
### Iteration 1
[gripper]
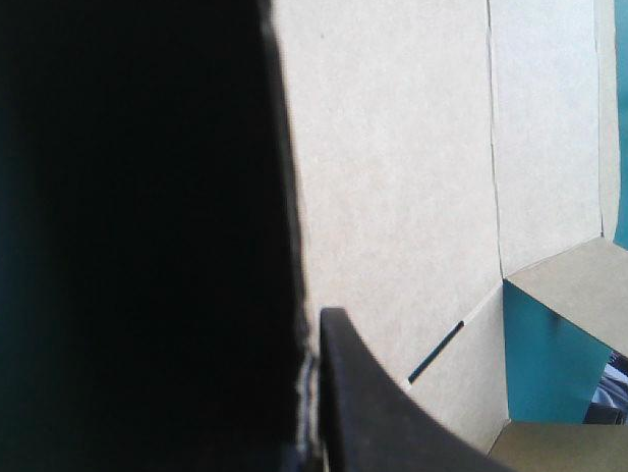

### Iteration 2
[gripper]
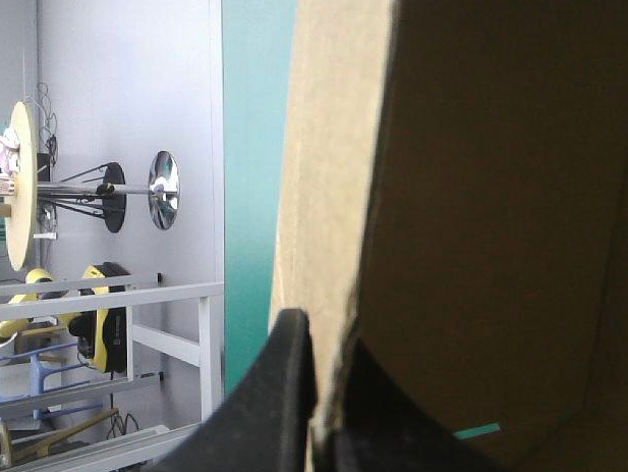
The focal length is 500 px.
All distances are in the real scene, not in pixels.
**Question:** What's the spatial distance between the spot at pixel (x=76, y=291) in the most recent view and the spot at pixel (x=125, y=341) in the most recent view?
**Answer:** 51.3 centimeters

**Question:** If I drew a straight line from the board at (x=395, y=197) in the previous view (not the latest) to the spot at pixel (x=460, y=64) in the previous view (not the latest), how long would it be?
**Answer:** 8.7 centimeters

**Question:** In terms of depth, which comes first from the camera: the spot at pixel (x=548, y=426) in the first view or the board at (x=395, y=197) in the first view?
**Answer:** the board at (x=395, y=197) in the first view

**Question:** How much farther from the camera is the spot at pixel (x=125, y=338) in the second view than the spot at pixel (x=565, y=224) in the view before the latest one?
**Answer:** 300.7 centimeters

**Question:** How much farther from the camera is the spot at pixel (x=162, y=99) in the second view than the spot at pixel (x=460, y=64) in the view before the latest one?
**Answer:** 284.1 centimeters

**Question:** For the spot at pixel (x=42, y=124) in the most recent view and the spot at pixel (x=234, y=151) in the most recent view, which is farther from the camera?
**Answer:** the spot at pixel (x=42, y=124) in the most recent view

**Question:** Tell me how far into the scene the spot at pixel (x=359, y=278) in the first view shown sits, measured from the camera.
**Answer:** 20.0 centimeters

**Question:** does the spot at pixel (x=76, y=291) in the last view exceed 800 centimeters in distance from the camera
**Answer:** no

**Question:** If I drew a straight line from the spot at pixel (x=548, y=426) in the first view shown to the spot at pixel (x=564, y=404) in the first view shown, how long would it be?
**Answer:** 14.7 centimeters

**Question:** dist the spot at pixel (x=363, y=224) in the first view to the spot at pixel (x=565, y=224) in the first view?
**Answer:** 28.6 centimeters

